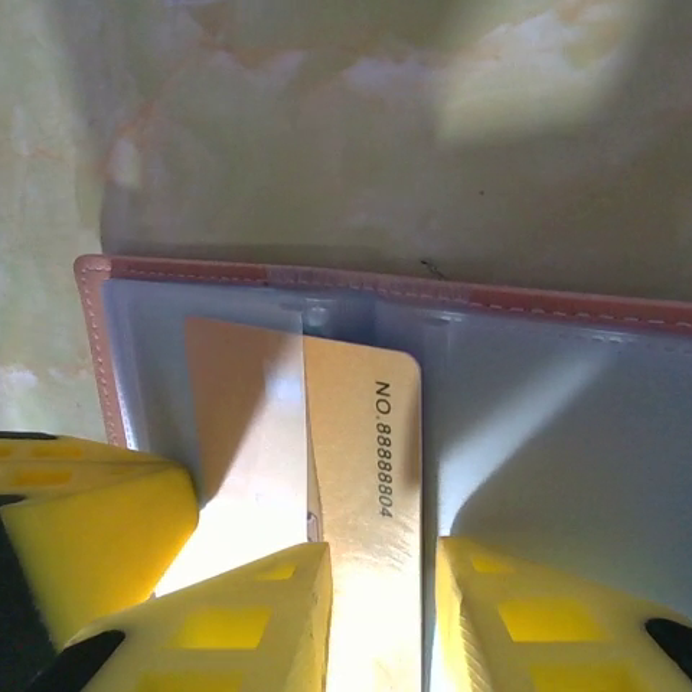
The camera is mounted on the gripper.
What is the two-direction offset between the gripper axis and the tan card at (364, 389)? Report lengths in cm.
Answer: 0.3 centimeters to the left; 2.2 centimeters up
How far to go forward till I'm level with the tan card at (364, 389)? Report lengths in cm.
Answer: 2.0 centimeters
